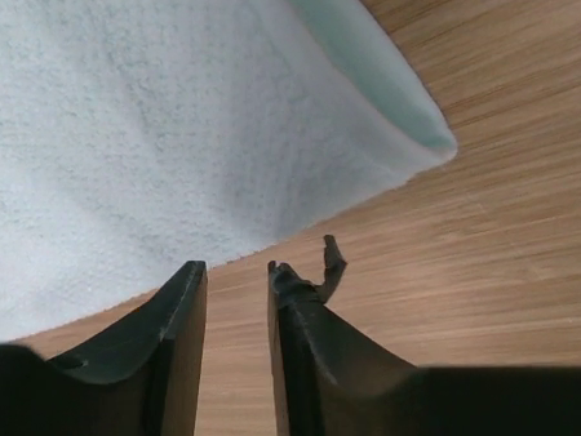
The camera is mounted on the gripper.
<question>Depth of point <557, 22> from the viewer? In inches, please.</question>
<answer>4 inches</answer>
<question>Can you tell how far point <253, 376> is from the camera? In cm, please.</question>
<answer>25 centimeters</answer>
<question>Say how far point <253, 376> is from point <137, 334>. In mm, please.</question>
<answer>169 millimeters</answer>
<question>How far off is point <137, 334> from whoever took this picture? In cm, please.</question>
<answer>9 centimeters</answer>
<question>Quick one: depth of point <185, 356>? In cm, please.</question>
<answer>10 centimeters</answer>
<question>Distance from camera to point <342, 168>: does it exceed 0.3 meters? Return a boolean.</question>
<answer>false</answer>
